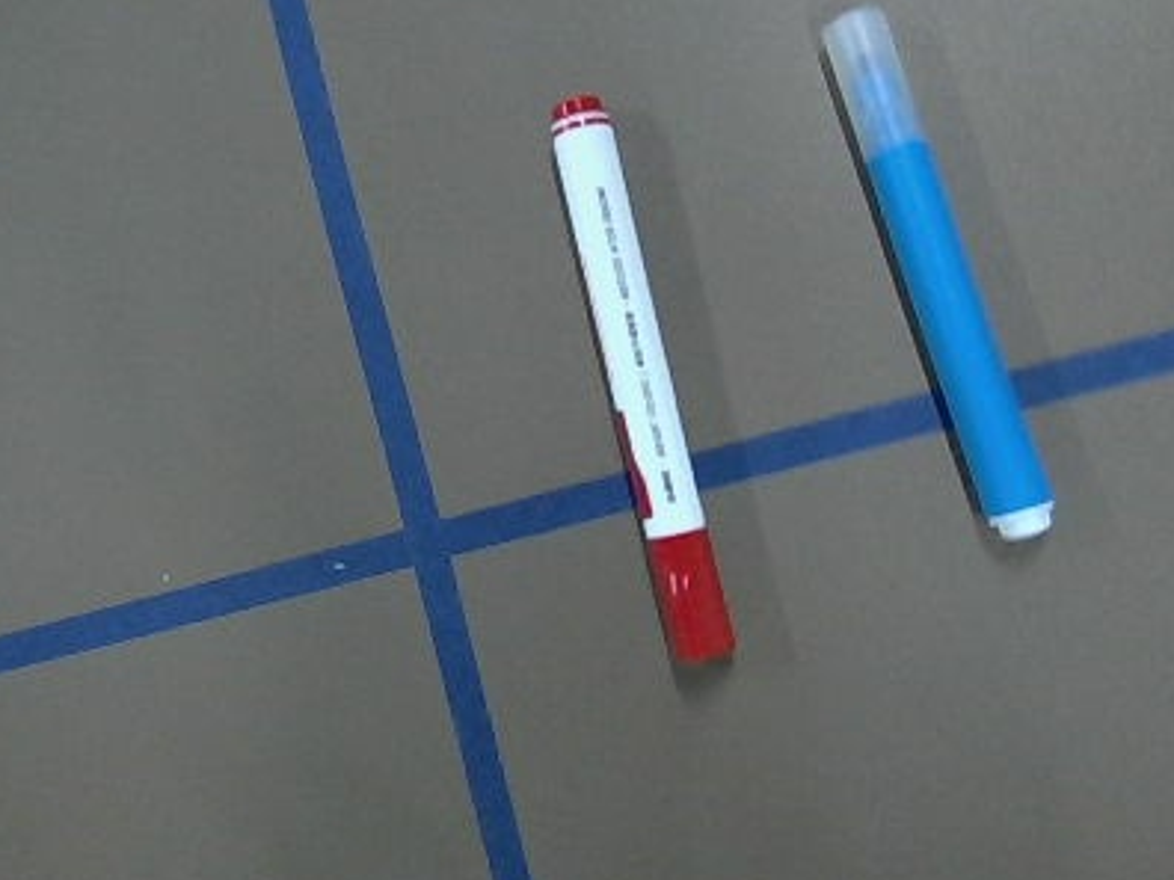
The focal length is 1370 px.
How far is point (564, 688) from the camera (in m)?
0.349
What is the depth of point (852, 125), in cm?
33.8
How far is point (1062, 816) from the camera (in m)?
0.322
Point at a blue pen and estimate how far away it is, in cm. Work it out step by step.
Pixel: (953, 318)
Endpoints: (845, 15), (1029, 538)
Size in the image = √((1029 - 845)² + (538 - 15)²) = 554 px
Actual size ≈ 13.3 cm
Distance = focal length × actual size / size in the image = 1370 × 13.3 / 554 = 32.9 cm
